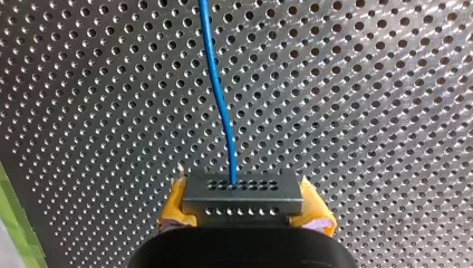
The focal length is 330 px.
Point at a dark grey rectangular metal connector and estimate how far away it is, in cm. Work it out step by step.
Pixel: (257, 202)
Opposite edges: (183, 198), (301, 198)
Apparent size = 301 - 183 = 118 px
Actual size ~ 4.2 cm
Depth = focal length * actual size / apparent size = 330 * 4.2 / 118 = 11.7 cm
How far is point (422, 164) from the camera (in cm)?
37.7
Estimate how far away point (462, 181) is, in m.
0.384
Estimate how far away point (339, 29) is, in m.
0.319
